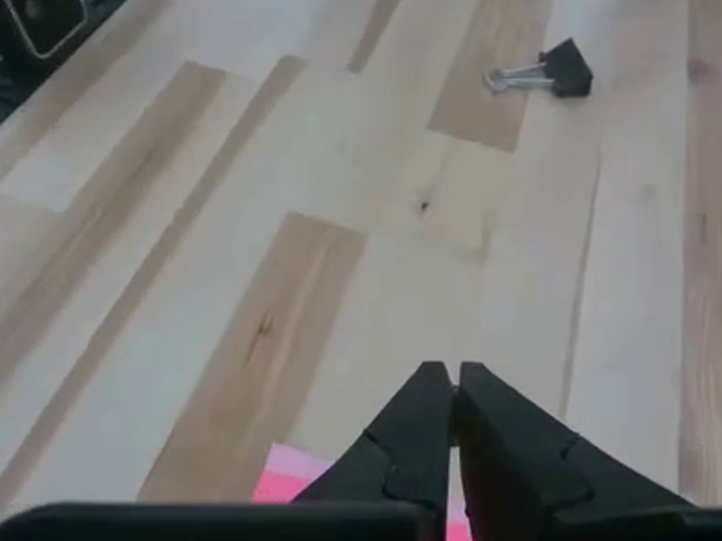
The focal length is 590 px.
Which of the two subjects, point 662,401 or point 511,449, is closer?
point 511,449

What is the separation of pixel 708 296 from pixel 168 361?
0.229 m

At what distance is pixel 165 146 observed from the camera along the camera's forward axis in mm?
284

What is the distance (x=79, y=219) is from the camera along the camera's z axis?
25.7cm

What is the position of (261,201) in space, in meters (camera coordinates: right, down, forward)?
(-0.044, -0.031, 0.269)

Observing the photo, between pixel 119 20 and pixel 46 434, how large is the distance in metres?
0.233

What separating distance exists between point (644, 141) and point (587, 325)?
126mm

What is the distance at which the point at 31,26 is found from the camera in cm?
28.5

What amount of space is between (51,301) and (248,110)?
0.130 meters

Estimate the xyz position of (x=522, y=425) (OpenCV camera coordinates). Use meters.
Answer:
(0.021, 0.020, 0.077)

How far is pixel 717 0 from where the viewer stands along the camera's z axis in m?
0.393

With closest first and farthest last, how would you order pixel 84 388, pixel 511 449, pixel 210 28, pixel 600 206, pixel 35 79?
pixel 511 449
pixel 84 388
pixel 600 206
pixel 35 79
pixel 210 28

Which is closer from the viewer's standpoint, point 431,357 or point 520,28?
point 431,357

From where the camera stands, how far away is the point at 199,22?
1.111ft

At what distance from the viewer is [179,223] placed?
25.9cm

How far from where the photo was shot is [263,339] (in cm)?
23.1

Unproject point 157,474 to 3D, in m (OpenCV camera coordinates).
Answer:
(-0.068, 0.068, 0.200)

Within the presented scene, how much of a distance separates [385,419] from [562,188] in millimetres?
235

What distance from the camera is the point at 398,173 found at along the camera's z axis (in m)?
0.283

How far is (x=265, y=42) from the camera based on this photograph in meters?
0.332

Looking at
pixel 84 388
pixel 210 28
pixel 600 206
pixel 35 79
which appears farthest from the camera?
pixel 210 28

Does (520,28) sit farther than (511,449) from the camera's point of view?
Yes

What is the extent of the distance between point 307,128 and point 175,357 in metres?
0.133
